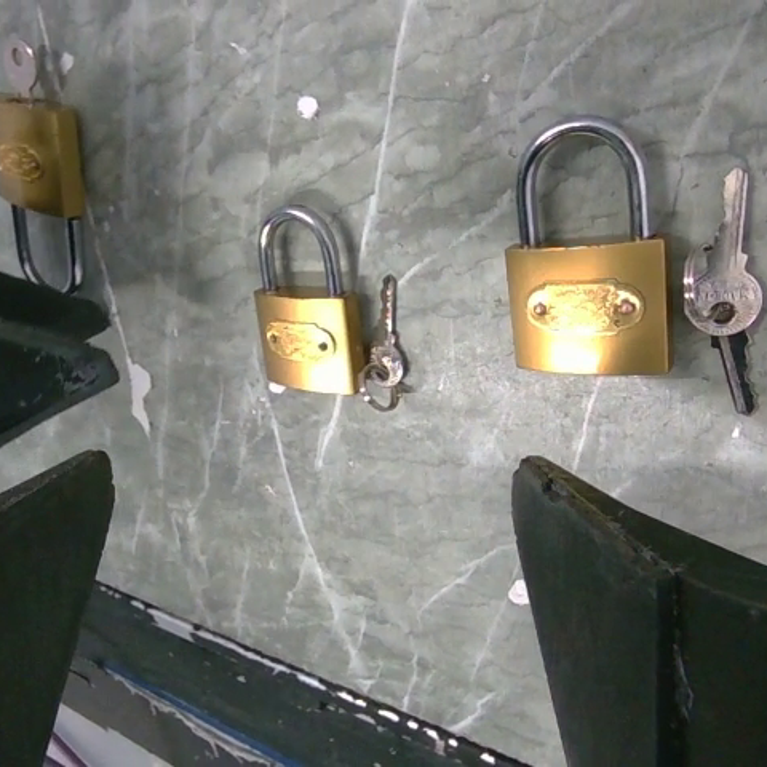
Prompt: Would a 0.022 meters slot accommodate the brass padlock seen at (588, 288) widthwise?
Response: No.

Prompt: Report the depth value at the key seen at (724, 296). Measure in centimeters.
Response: Approx. 15.0 centimeters.

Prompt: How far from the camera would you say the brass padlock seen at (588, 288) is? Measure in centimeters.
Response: Approx. 15.8 centimeters.

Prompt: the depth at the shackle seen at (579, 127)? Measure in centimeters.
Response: Approx. 15.1 centimeters.

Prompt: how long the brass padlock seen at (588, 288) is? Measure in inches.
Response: Approx. 2.3 inches.

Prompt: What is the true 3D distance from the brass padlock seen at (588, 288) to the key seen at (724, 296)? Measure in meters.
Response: Approx. 0.028 meters.

